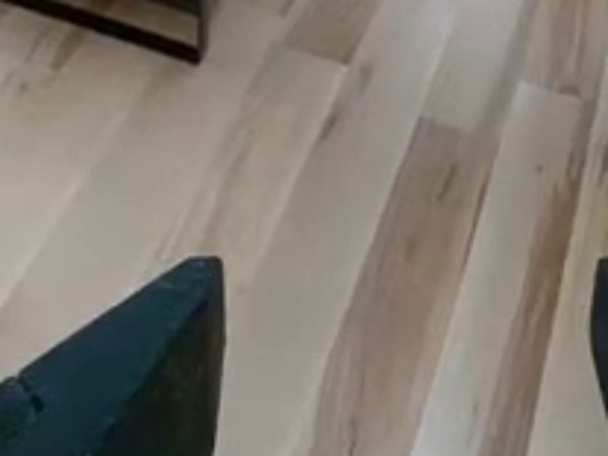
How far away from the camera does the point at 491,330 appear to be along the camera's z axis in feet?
1.381

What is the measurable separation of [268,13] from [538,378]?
247 millimetres

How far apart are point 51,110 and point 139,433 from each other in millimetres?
417

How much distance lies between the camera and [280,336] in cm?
40.9

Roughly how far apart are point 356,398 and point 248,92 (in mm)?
173

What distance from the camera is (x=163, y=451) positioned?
80 millimetres

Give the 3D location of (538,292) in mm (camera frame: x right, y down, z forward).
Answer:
(107, 29, 434)

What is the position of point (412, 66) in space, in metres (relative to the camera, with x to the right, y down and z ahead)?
(0.059, -0.088, 0.510)

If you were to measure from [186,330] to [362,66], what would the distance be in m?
0.432

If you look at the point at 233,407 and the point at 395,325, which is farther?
the point at 395,325

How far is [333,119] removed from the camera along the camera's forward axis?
19.03 inches

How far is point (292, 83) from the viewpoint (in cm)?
49.4

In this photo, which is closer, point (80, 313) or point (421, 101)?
point (80, 313)

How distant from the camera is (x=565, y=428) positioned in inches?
15.65

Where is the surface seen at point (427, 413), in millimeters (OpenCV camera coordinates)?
(51, 75, 396)

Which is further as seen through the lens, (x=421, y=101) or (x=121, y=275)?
(x=421, y=101)

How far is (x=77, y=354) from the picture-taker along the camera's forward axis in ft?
0.264

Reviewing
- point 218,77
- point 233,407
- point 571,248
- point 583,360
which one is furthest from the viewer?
point 218,77

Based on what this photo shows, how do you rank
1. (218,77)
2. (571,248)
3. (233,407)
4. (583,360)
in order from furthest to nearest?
(218,77) > (571,248) > (583,360) > (233,407)

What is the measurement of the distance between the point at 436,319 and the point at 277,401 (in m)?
0.080

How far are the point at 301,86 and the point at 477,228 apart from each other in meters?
0.119

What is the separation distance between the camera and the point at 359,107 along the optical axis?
48.9 centimetres

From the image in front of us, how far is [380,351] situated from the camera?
1.346ft
